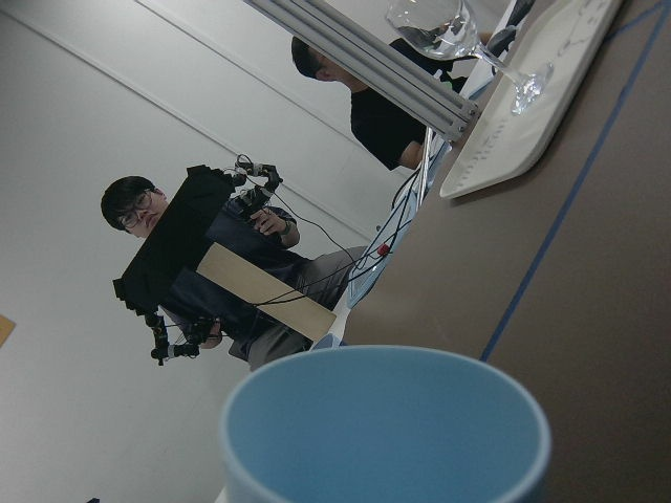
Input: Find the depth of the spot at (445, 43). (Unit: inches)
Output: approx. 22.3in
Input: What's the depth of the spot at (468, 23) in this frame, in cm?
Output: approx. 55.7cm
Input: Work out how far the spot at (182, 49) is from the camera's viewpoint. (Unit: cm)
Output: approx. 264.4cm
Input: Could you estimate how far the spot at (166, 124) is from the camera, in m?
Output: approx. 2.610m
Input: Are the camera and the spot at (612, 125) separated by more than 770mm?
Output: no
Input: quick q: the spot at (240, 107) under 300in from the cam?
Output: yes
